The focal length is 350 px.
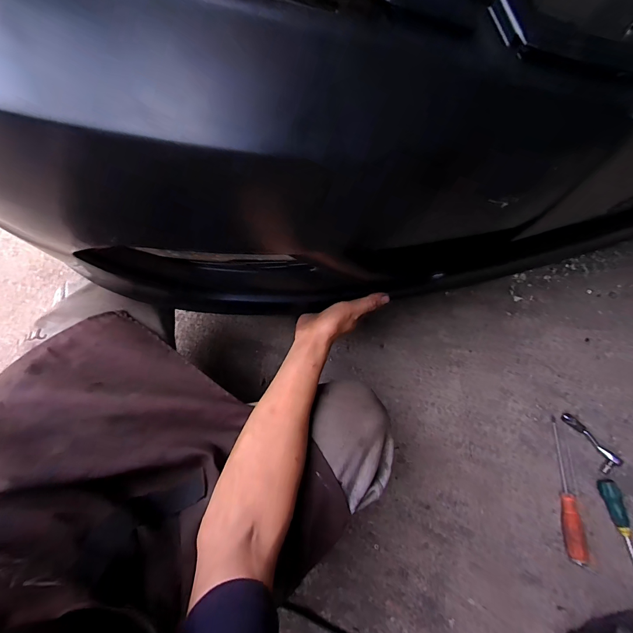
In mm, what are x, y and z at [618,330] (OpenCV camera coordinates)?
(681, 32, 781)

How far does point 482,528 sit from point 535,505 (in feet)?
0.374

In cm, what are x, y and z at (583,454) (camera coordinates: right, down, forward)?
(54.3, 28.1, 70.5)

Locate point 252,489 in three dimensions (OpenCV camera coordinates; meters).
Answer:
(-0.064, 0.173, 0.347)

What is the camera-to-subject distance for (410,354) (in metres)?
0.799

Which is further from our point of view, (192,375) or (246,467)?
(192,375)

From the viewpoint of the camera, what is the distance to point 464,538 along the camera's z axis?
2.157 feet

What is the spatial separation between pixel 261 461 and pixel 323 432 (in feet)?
0.331

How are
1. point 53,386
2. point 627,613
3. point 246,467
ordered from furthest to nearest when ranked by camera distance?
point 627,613 > point 53,386 > point 246,467

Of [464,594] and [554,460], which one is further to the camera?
[554,460]

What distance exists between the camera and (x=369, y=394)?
48.0cm

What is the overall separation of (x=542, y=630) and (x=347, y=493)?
50.6cm

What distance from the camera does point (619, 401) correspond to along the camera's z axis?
748mm

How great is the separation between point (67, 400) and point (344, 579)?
1.837 feet

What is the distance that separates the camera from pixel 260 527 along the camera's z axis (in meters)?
0.331

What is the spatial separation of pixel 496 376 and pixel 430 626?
0.485m

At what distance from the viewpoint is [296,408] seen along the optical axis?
1.339ft

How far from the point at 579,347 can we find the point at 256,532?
80.2 centimetres

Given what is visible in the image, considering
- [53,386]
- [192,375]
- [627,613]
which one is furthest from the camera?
[627,613]

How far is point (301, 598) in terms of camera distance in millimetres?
627

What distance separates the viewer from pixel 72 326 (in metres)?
0.478

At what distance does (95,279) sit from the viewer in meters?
0.535

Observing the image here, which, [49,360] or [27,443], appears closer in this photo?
[27,443]
